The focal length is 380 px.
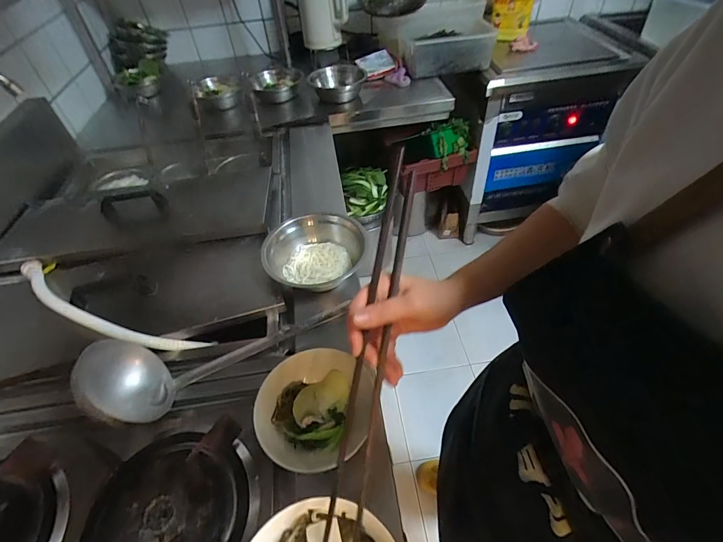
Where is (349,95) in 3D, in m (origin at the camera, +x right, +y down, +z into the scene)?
(-0.037, -0.539, 1.157)

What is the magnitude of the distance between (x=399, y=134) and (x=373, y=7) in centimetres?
41.0

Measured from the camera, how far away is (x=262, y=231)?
75.3 cm

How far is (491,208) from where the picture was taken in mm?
1646

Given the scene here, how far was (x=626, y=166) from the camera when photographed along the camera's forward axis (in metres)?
0.263

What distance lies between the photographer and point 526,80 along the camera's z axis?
3.921 feet

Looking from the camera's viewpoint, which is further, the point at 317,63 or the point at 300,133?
the point at 317,63

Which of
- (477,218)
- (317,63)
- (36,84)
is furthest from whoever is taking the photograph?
(477,218)

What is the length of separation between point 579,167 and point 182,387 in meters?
0.599

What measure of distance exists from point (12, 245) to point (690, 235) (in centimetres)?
107.0

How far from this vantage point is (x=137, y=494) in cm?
46.4

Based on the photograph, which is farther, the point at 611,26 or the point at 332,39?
the point at 611,26

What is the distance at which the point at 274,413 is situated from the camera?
506mm

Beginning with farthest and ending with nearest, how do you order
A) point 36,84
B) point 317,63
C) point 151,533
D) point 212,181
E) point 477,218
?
point 477,218 → point 317,63 → point 36,84 → point 212,181 → point 151,533

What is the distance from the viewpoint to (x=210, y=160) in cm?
107.5

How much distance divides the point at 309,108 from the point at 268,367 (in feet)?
2.837

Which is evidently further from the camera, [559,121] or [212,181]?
[559,121]

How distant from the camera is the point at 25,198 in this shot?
942 millimetres

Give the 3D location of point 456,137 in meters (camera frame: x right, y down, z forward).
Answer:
(0.354, -0.497, 1.397)

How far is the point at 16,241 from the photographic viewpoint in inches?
30.78

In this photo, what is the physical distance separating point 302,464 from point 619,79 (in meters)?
1.599

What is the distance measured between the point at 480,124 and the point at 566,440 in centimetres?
136.4

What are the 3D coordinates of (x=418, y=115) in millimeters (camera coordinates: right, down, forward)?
(176, -481, 1161)
